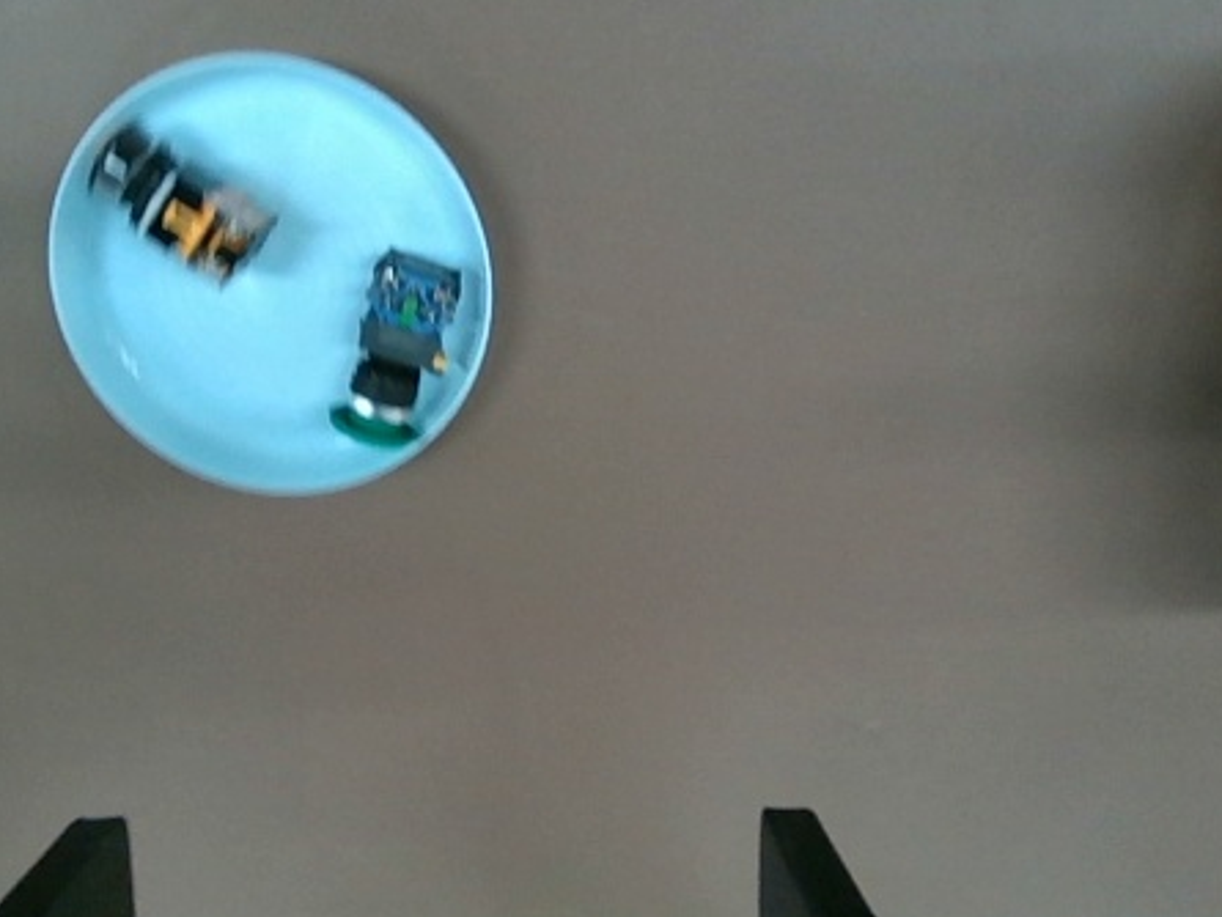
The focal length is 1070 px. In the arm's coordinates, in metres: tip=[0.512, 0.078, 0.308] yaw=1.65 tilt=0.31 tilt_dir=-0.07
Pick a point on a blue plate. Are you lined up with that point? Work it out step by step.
Blue plate: at (226, 377)
Where the gripper would land: (526, 294)
Gap right in the image ≈ -0.133 m
Gap up in the image ≈ -0.036 m
Image right, in the arm's axes = (cos(yaw), sin(yaw)) = (cos(1.65), sin(1.65)) = (-0.079, 0.997)
Image up, in the arm's axes = (-sin(yaw), cos(yaw)) = (-0.997, -0.079)
Move = gap right × image right + gap up × image up = -0.133 × (-0.079, 0.997) + (-0.036) × (-0.997, -0.079) = (0.046, -0.130) m
Target = tip + move = (0.512, 0.078) + (0.046, -0.130) = (0.558, -0.052) m
Distance to move = √(0.046² + (-0.130)²) = 0.138 m
Lined up (within 0.02 m)? 0.138 ≥ 0.02, so no
